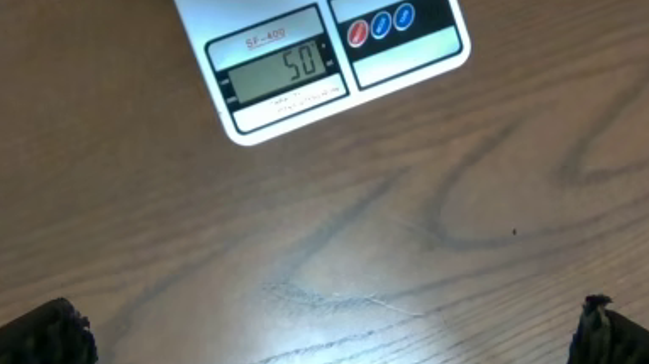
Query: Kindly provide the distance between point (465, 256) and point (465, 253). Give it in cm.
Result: Roughly 0.2 centimetres.
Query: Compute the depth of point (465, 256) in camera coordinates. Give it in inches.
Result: It's 13.3 inches away.
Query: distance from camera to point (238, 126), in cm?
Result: It's 30.8 centimetres away.
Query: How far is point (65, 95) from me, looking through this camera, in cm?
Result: 31.5 centimetres from the camera.
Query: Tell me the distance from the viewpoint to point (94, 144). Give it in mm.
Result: Roughly 317 millimetres.
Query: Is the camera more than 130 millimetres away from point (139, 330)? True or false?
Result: True.
